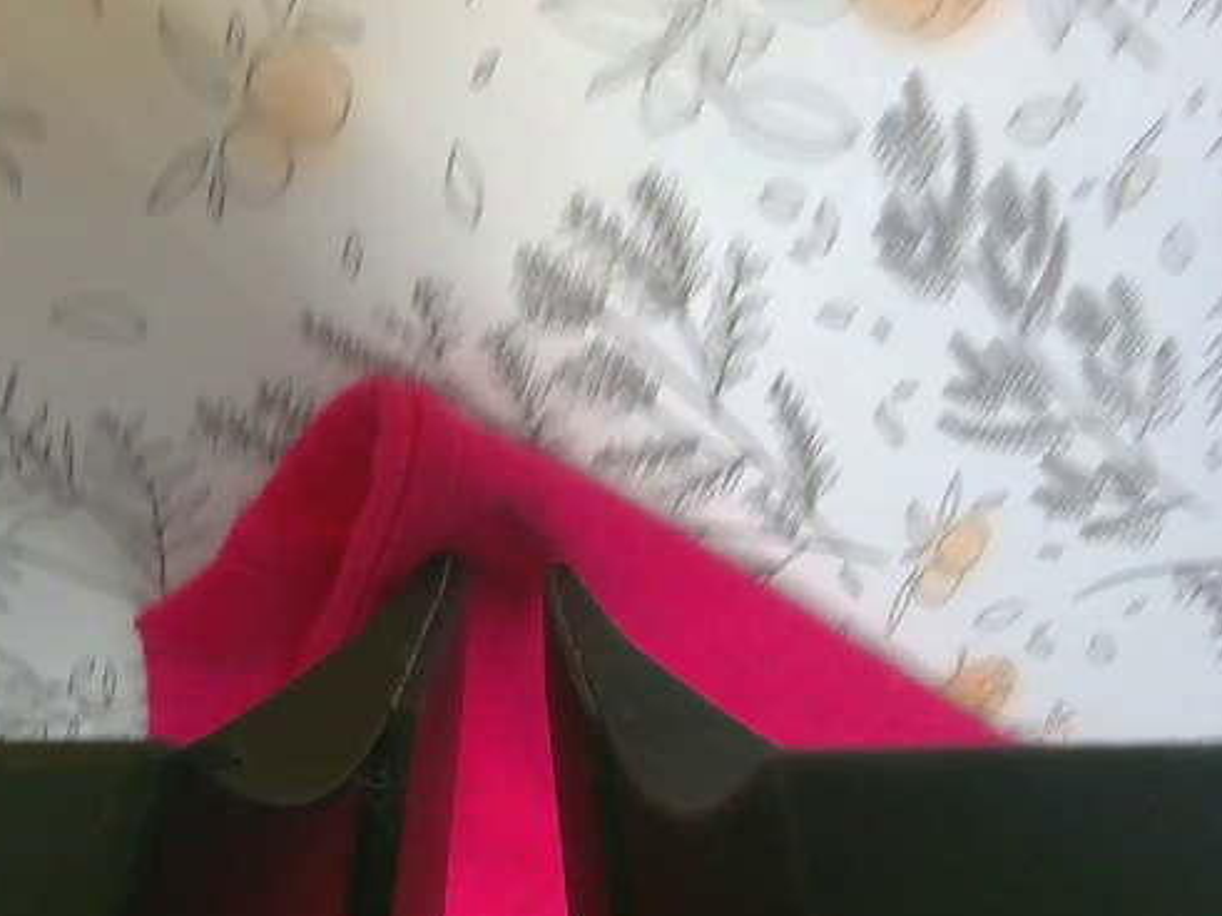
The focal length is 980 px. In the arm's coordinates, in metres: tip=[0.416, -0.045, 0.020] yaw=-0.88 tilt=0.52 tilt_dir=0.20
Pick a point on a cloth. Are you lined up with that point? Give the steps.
Cloth: pixel (725, 630)
Going straight down, the gripper lands at: (487, 563)
Error right in the picture ≈ 0.043 m
Error up in the picture ≈ -0.021 m
Picture right, in the arm's axes = (cos(yaw), sin(yaw)) = (cos(-0.88), sin(-0.88)) = (0.637, -0.771)
Picture up, in the arm's axes = (-sin(yaw), cos(yaw)) = (0.771, 0.637)
Move = error right × picture right + error up × picture up = 0.043 × (0.637, -0.771) + (-0.021) × (0.771, 0.637) = (0.011, -0.047) m
Goal = tip + move = (0.416, -0.045) + (0.011, -0.047) = (0.427, -0.092) m
Distance to move = √(0.011² + (-0.047)²) = 0.048 m
Lined up (within 0.02 m)? 0.048 ≥ 0.02, so no
